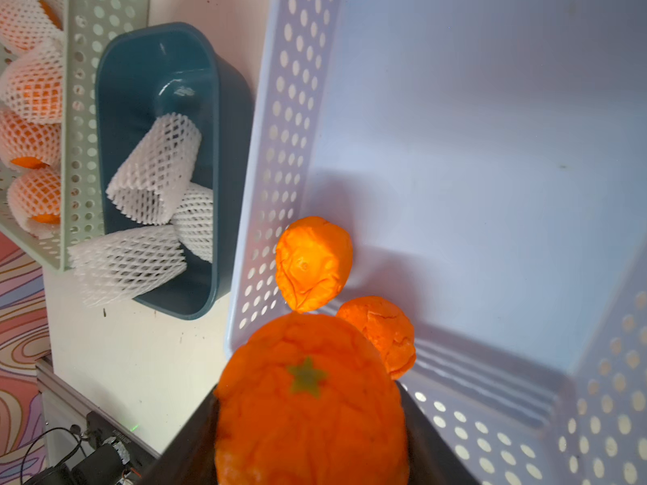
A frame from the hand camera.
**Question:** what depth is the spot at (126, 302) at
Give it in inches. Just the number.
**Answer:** 16.1

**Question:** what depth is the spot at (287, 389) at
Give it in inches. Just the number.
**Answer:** 2.8

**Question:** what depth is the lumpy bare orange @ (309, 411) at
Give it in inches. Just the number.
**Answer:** 2.7

